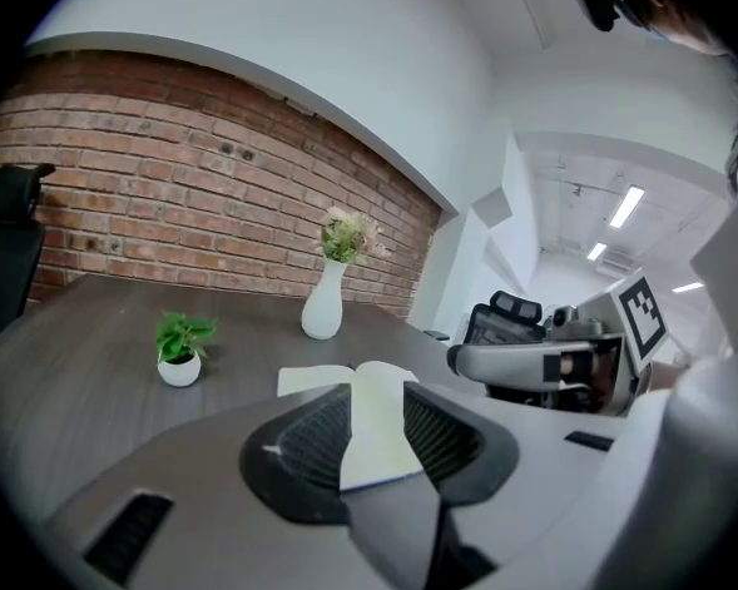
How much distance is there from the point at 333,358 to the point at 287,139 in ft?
2.34

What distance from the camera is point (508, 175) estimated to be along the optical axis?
885 mm

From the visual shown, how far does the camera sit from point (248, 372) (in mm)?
280

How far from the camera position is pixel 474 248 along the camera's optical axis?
118.1cm

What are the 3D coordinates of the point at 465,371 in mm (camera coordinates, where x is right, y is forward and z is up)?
(67, 118, -54)

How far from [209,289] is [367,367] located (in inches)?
21.77

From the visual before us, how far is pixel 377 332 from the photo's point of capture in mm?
640

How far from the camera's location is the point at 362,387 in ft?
1.05

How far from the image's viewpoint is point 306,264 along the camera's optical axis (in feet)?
2.37

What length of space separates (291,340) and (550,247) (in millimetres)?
6878

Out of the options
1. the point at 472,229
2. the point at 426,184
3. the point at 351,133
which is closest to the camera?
the point at 351,133

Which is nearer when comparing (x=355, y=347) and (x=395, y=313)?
(x=355, y=347)

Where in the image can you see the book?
(311,378)

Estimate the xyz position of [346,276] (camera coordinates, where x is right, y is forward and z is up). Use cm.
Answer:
(-10.4, 86.0, 8.6)

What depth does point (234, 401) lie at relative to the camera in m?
0.22

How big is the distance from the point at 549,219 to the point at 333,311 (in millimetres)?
5284

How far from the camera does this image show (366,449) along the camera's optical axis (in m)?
0.20

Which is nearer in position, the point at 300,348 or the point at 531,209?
the point at 300,348

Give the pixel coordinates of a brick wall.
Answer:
(164,212)
